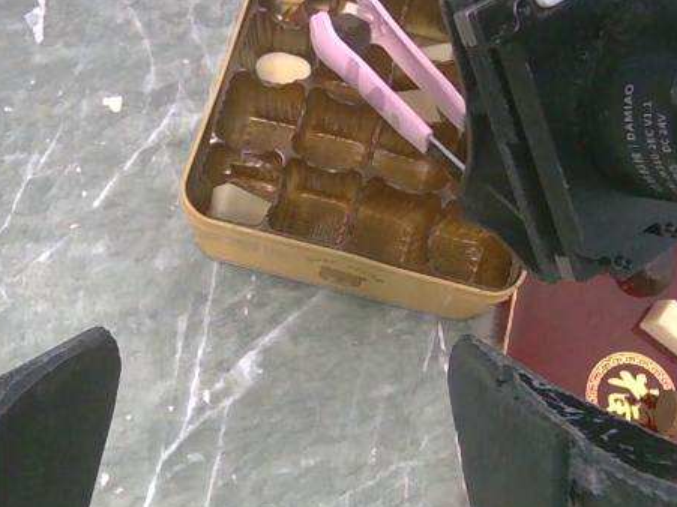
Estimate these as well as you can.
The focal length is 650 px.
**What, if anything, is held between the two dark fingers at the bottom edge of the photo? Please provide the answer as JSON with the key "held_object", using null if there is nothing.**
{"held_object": null}

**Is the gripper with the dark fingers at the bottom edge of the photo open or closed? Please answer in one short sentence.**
The gripper is open.

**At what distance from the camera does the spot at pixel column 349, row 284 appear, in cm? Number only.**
36.3

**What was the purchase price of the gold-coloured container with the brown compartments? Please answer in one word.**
Unknown

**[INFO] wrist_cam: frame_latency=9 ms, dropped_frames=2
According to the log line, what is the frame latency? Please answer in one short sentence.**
The frame latency is 9 ms.

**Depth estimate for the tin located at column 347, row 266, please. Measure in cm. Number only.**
33.9

